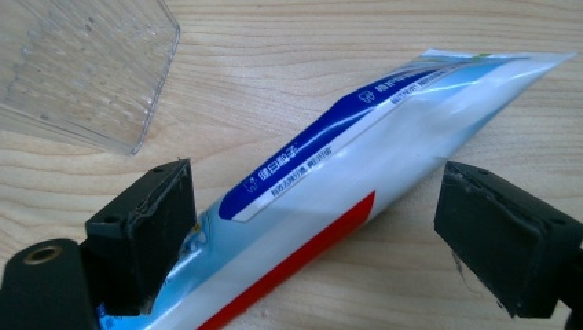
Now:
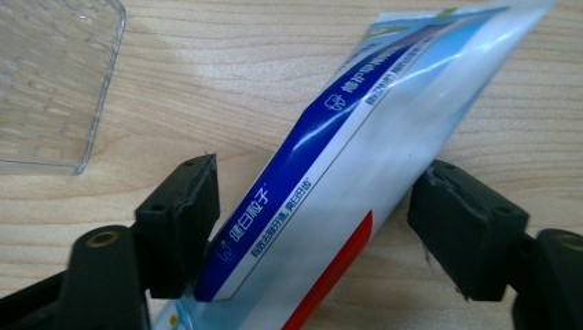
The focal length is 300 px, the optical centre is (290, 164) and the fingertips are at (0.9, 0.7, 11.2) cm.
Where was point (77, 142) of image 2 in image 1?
[135, 128]
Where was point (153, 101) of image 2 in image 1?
[198, 96]
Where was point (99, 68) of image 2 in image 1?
[157, 70]
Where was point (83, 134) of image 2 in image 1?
[140, 122]
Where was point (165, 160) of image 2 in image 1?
[206, 142]
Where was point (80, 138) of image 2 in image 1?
[137, 125]
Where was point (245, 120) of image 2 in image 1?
[276, 110]
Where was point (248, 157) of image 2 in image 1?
[276, 140]
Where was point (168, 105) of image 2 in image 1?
[210, 99]
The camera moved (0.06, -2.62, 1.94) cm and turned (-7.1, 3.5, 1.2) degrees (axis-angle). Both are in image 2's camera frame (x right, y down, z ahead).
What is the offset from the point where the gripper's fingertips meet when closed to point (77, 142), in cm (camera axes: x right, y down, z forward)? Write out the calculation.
In image 1: (135, 128)
Lens distortion: small
Corrected for the turn = (135, 128) rotated by (7.1, -3.5, -1.2) degrees = (106, 91)
Disparity in y = 91 - 142 = -51 px
Pixels from centre = 91 - 164 = -73 px
Depth = (focal length * move down - pixels from centre * move ahead) / disparity = (300 * (-2.62) - (-73) * 1.94) / (-51) = (-786 - (-141.62)) / (-51) = -644.38 / (-51) = 12.6 cm
Right of the camera ≈ -9.1 cm
Down from the camera ≈ -1.0 cm
Offset = (right, down, depth) - fingertips = (-9.1, -1.0, 12.6) - (0.9, 0.7, 11.2) = (-10.0, -1.7, 1.4) cm
Between the fingers? no
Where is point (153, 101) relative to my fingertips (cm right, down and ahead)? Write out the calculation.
In image 1: (198, 96)
Lens distortion: small
Corrected for the turn = (198, 96) rotated by (7.1, -3.5, -1.2) degrees = (172, 56)
Disparity in y = 56 - 101 = -45 px
Pixels from centre = 56 - 164 = -108 px
Depth = (focal length * move down - pixels from centre * move ahead) / disparity = (300 * (-2.62) - (-108) * 1.94) / (-45) = (-786 - (-209.52)) / (-45) = -576.48 / (-45) = 12.8 cm
Right of the camera = (x - centre x) * depth / focal length = (153 - 290) * 12.8 / 300 = -5.8 cm
Down from the camera = (y - centre y) * depth / focal length = (101 - 164) * 12.8 / 300 = -2.7 cm
Offset = (right, down, depth) - fingertips = (-5.8, -2.7, 12.8) - (0.9, 0.7, 11.2) = (-6.7, -3.4, 1.6) cm
Between the fingers? no
